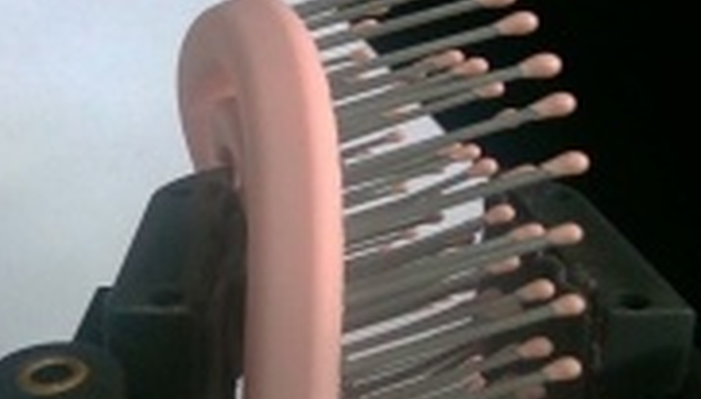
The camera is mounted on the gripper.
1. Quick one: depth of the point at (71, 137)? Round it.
The estimated depth of the point at (71, 137) from the camera is 32cm.
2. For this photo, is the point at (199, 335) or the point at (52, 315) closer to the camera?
Of the point at (199, 335) and the point at (52, 315), the lower depth value goes to the point at (199, 335).
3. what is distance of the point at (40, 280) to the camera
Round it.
Looking through the camera, the point at (40, 280) is about 28cm away.
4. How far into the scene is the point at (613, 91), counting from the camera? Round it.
From the lens, the point at (613, 91) is about 102cm away.
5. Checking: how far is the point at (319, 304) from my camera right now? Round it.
The scene depth at the point at (319, 304) is 7cm.
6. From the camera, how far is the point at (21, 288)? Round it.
The point at (21, 288) appears at a camera distance of 28cm.
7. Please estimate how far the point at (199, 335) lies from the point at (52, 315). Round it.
The direct distance between the point at (199, 335) and the point at (52, 315) works out to 22cm.
